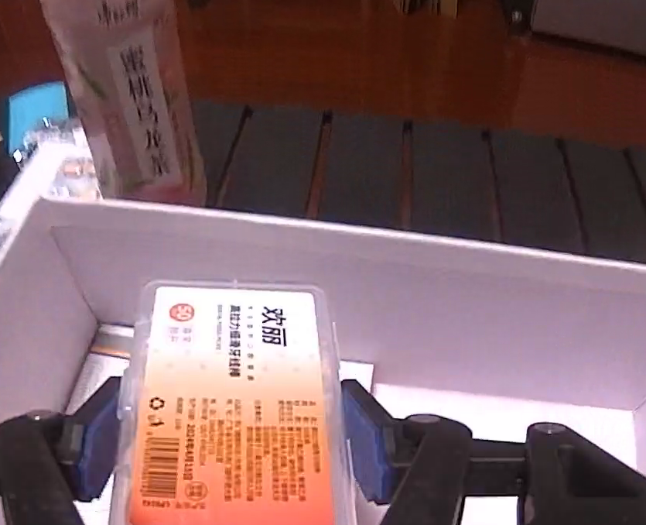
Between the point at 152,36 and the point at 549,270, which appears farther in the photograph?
the point at 152,36

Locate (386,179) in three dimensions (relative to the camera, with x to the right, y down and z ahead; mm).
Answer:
(43, -55, 383)

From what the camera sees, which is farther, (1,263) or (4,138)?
(4,138)

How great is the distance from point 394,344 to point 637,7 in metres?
1.523

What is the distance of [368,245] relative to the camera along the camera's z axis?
19.8 centimetres

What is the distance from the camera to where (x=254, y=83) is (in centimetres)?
133.2

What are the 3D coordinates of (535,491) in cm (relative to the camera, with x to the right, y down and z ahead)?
(3.1, 3.2, 7.4)

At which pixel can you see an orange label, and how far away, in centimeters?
(233, 413), 12.2 centimeters

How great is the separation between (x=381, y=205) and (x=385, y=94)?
3.327 ft

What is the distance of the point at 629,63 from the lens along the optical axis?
4.679 feet

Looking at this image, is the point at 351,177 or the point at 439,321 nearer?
the point at 439,321

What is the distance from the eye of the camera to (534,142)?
41.0 centimetres

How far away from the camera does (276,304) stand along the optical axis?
0.146 metres

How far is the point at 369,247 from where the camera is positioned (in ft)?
0.654

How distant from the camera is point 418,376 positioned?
0.871ft

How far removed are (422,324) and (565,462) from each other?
146 millimetres

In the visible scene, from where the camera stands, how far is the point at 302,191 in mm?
373

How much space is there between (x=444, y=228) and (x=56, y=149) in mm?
274
